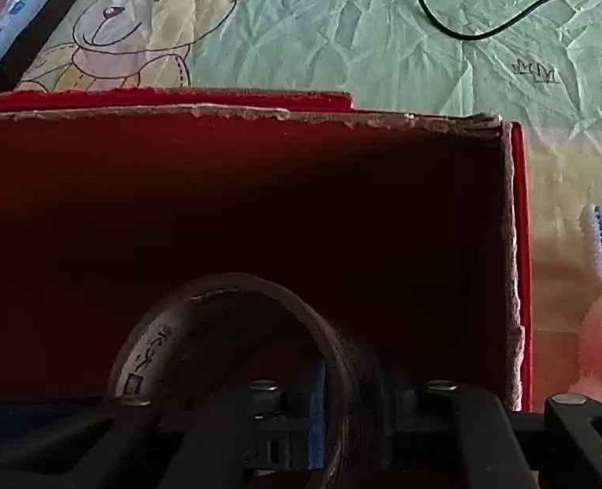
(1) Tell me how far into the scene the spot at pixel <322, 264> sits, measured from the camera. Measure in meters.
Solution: 0.254
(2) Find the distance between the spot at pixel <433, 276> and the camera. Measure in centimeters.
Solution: 24.3
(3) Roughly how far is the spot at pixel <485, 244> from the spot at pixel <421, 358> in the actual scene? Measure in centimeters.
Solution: 8.3
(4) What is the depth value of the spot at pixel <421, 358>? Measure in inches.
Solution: 10.0
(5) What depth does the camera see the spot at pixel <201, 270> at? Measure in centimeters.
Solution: 28.0
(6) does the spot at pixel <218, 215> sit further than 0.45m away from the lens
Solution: nope
